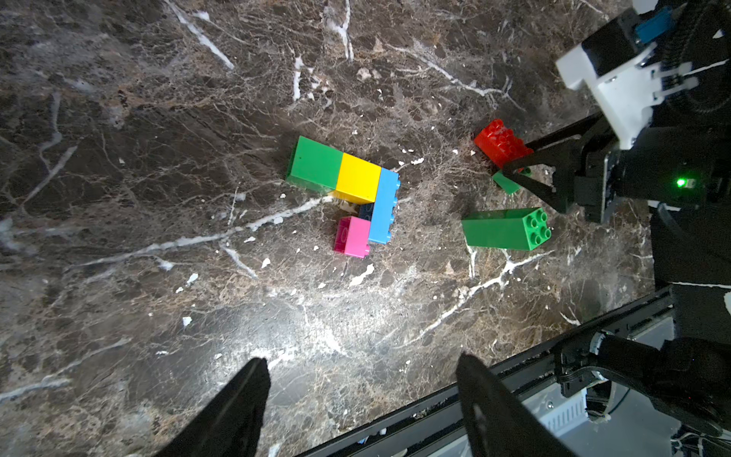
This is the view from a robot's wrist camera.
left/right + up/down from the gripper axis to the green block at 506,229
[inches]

right by 5.9 in, then down by 1.4 in

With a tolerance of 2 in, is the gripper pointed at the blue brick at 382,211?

yes

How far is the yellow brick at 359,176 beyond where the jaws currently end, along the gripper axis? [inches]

~6.1 in

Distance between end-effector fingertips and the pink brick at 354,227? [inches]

~5.3 in

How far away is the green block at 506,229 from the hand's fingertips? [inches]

~9.0 in

